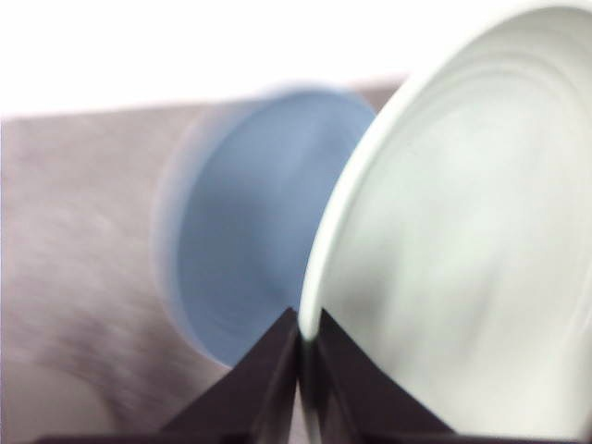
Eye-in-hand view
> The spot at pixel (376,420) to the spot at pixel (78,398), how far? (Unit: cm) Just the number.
36.9
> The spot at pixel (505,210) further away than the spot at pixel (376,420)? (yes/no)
yes
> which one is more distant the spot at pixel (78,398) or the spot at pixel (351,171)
spot at pixel (78,398)
